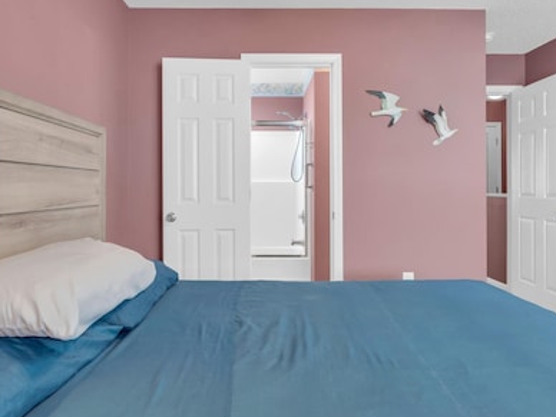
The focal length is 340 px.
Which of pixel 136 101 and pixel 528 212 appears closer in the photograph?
pixel 136 101

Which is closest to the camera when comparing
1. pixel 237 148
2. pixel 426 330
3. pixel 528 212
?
pixel 426 330

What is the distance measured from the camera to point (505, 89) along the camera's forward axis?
3.48 m

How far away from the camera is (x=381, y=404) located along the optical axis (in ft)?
2.63

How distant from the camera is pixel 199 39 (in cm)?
252

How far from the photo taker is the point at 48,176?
1444 mm

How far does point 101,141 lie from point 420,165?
227cm

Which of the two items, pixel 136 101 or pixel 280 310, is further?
pixel 136 101

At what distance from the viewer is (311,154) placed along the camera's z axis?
3.94 meters

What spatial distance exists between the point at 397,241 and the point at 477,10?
1.88 metres

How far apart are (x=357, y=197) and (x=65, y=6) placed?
2.21m

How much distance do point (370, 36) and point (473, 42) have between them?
0.80 m

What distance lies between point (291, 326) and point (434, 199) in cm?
197

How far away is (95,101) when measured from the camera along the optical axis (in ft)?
6.61

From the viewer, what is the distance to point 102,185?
1.95m

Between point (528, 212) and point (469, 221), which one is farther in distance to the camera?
point (528, 212)

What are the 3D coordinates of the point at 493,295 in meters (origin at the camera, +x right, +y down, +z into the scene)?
(0.92, 0.36, 1.55)

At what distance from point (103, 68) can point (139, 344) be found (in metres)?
1.85

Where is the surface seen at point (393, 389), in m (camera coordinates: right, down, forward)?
(0.27, 0.42, 0.86)

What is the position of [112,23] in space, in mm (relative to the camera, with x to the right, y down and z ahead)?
(-1140, -1275, 2213)

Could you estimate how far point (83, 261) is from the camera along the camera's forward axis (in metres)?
1.00

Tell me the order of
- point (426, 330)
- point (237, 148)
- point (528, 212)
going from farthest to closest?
point (528, 212) > point (237, 148) > point (426, 330)

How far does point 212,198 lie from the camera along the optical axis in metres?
2.55
